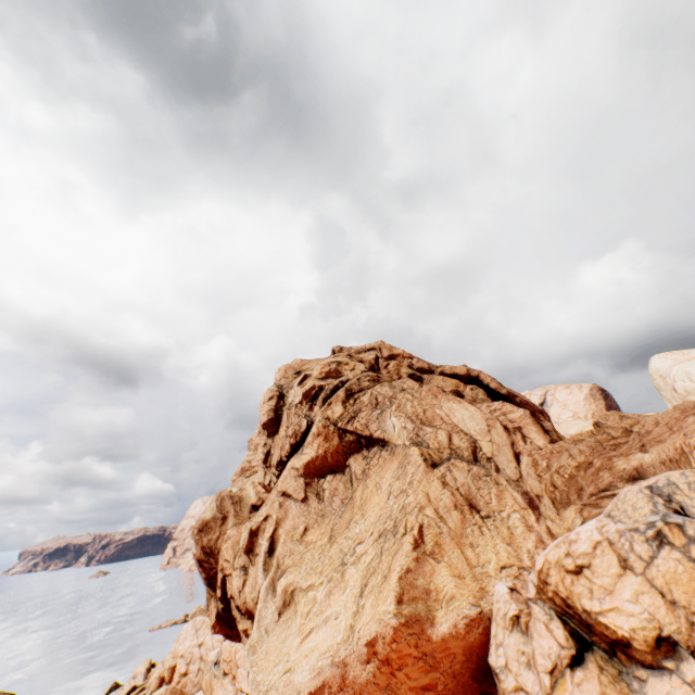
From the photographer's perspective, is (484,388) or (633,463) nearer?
(633,463)

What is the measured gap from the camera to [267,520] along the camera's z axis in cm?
2247

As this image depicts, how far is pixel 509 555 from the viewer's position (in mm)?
18109

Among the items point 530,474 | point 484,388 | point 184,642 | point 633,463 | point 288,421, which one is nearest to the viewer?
point 633,463

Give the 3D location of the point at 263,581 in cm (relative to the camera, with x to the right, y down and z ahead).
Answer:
(-494, 1373, 2039)

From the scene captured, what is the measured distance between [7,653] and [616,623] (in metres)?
117

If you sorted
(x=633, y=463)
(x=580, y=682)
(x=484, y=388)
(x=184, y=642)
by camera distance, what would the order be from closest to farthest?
(x=580, y=682) < (x=633, y=463) < (x=484, y=388) < (x=184, y=642)

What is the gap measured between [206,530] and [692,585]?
3908 cm

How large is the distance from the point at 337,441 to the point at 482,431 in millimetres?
10927

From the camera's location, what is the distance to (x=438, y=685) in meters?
15.2

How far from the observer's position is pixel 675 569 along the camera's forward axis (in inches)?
496

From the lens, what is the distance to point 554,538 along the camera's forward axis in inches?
768

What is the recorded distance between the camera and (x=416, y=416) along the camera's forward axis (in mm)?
26219

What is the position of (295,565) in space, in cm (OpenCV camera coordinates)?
(-296, 1249, 1994)

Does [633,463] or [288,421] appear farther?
[288,421]

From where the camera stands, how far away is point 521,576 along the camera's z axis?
56.7 feet

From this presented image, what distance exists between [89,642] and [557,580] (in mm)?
102833

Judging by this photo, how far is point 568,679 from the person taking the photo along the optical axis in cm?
1243

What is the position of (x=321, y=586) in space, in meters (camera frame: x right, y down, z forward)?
(-1.33, 12.52, 18.17)

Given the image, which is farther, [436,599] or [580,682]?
[436,599]

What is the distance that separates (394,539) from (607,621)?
9.16 m

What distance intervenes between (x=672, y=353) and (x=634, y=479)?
22757 mm

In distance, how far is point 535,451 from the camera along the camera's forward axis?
1026 inches
